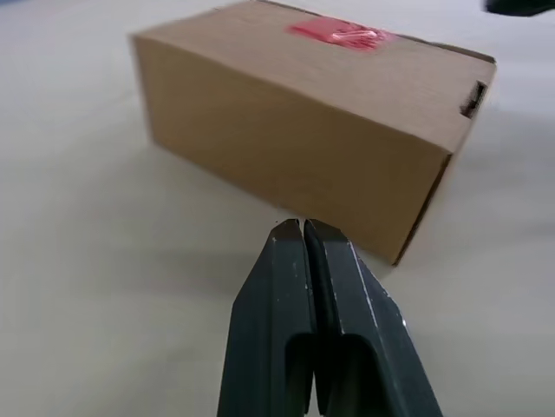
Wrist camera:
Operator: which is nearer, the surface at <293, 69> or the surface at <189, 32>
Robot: surface at <293, 69>
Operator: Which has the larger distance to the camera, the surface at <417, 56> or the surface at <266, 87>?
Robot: surface at <417, 56>
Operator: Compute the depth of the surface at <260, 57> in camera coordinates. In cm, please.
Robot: 14.1
